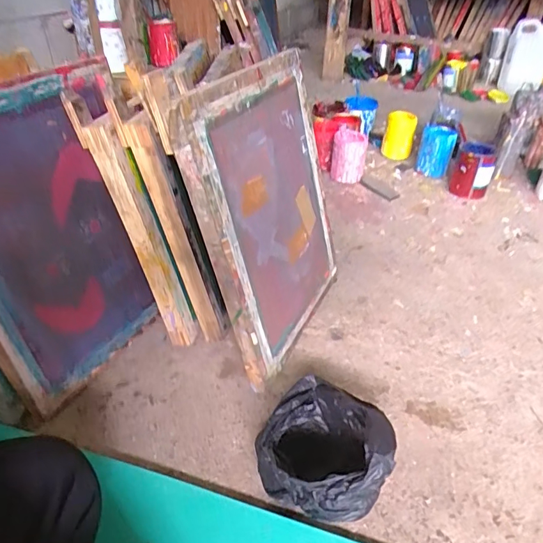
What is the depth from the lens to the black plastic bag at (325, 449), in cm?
60.1
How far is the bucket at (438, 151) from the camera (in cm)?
139.7
